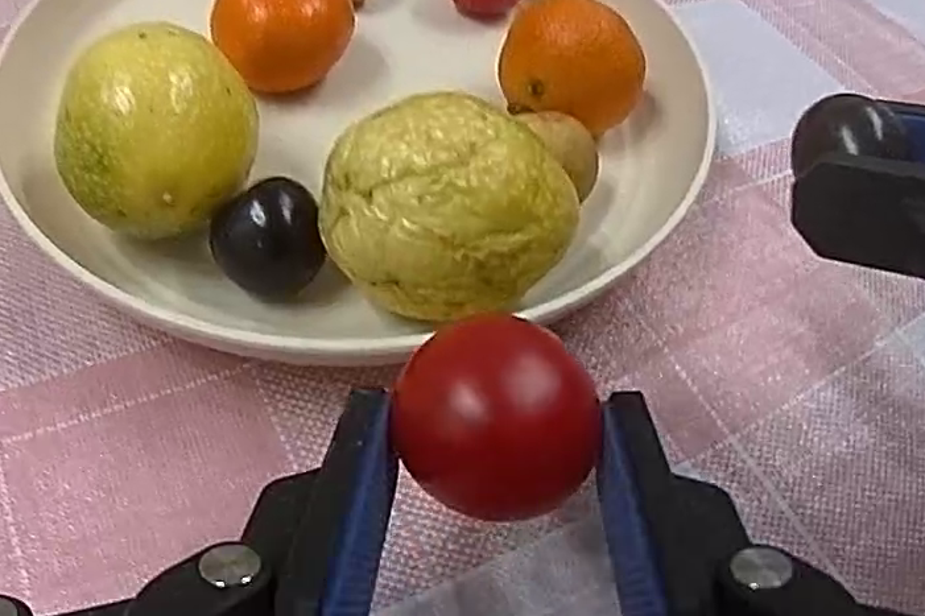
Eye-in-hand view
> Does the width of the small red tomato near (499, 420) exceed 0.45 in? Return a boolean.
true
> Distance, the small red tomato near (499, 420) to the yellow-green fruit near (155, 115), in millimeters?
~97 mm
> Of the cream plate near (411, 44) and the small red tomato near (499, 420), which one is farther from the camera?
the cream plate
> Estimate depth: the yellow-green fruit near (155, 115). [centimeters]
~15.4 cm
